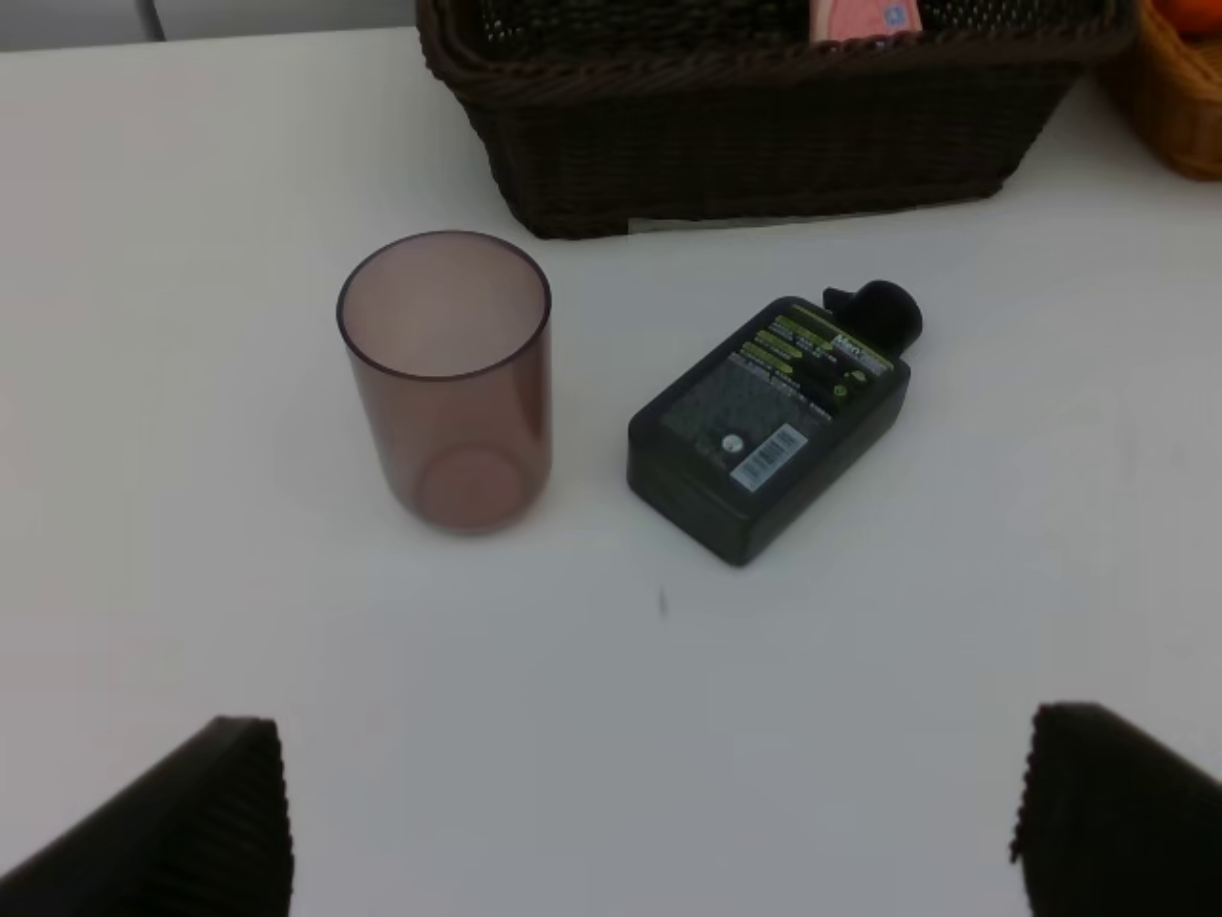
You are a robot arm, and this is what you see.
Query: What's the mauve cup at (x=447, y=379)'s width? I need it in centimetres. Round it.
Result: Maybe 7 centimetres.
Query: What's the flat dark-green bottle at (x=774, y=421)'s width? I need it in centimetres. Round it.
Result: Maybe 7 centimetres.
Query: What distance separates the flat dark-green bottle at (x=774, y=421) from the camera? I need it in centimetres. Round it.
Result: Looks like 43 centimetres.
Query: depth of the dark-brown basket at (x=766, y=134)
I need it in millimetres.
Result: It's roughly 498 millimetres from the lens.
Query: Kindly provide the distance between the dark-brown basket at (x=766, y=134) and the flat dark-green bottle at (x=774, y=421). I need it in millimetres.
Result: Just about 141 millimetres.
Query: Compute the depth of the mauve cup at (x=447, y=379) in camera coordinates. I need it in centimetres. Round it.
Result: The depth is 36 centimetres.
